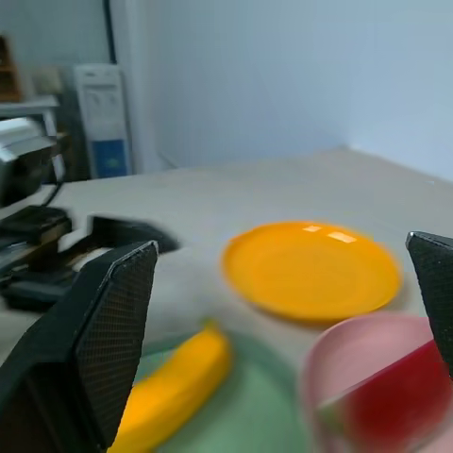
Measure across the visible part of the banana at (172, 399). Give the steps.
Real span ~ 3.6 cm
Edges: (151, 376), (189, 418)
Span in the image = sqrt((189 - 151)**2 + (418 - 376)**2) = 57 px
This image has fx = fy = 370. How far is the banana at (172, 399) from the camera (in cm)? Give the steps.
Distance from the camera = focal length * real span / span in the image = 370 * 3.6 / 57 = 23.4 cm
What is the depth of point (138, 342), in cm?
8.5
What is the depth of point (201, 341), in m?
0.278
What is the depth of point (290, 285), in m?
0.398
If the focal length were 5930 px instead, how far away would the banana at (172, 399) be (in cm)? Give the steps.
Distance from the camera = focal length * real span / span in the image = 5930 * 3.6 / 57 = 374.5 cm
